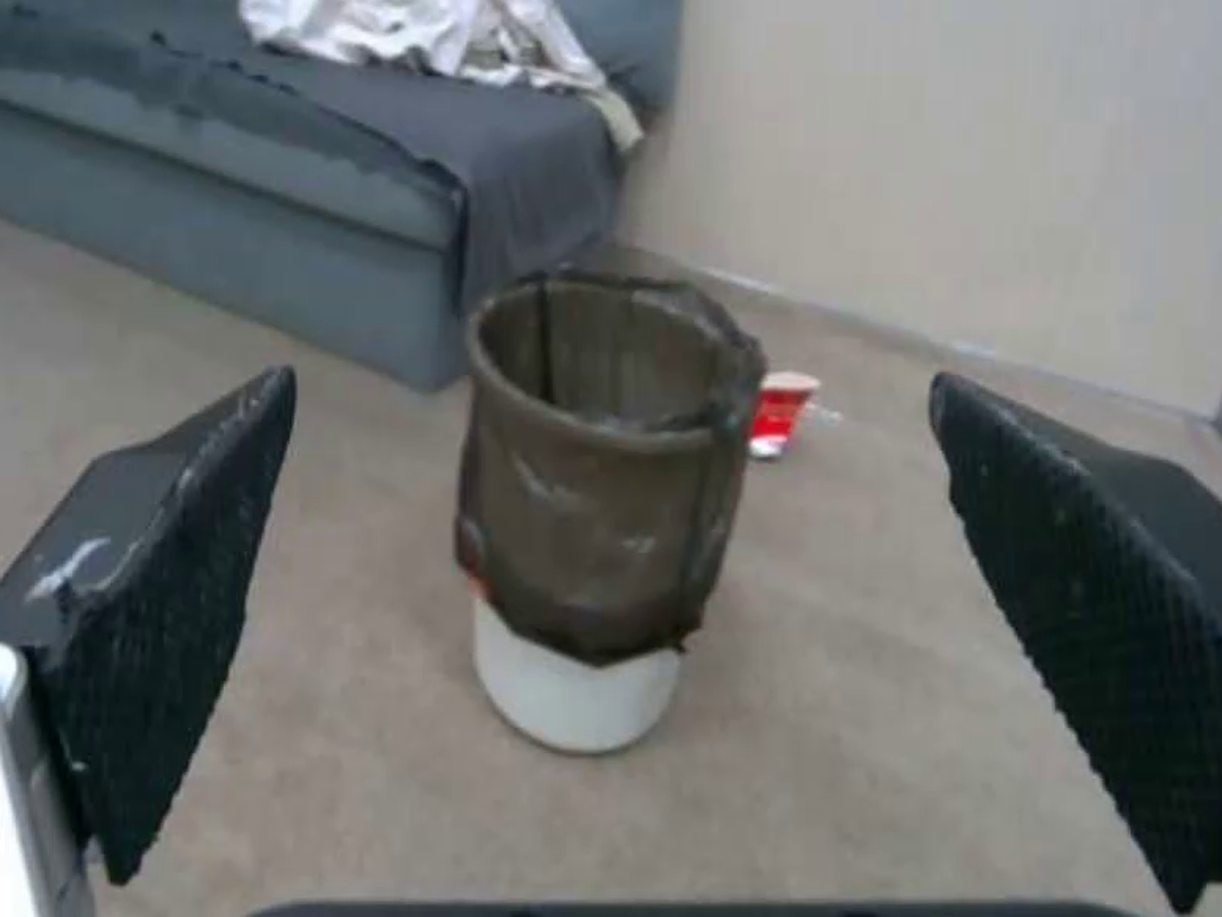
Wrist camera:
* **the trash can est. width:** 222 millimetres
